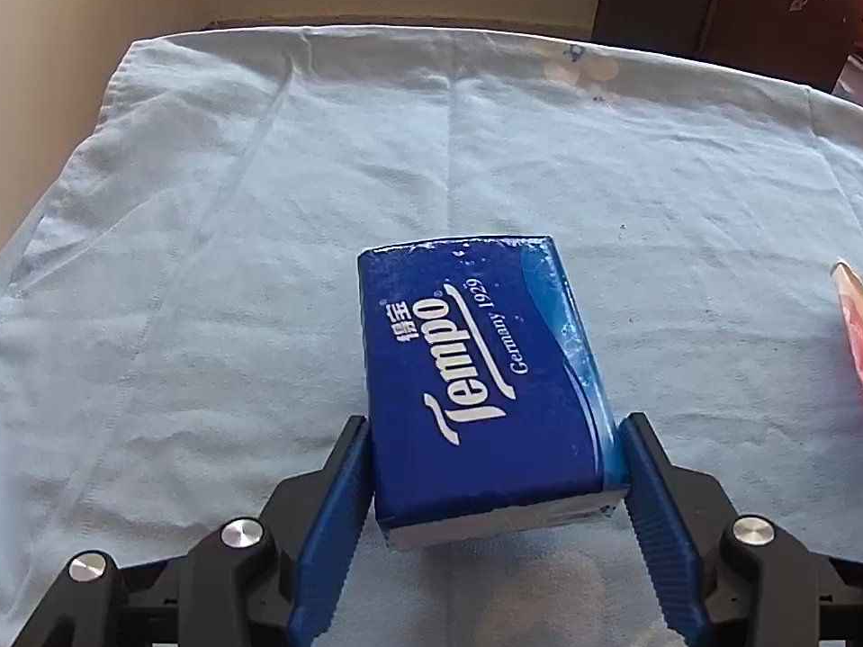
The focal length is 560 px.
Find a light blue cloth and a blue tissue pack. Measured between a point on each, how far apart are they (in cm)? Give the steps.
Light blue cloth: pixel (157, 353), depth ≈ 15.6 cm
Blue tissue pack: pixel (492, 426), depth ≈ 10.9 cm
Gap across the image ≈ 11.1 cm
Depth gap = 15.6 - 10.9 = 4.7 cm
Distance = √(gap across the image² + depth gap²) = √(11.1² + 4.7²) = 12.1 cm
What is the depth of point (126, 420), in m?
0.139
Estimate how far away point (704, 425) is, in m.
0.161
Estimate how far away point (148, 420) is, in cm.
14.1
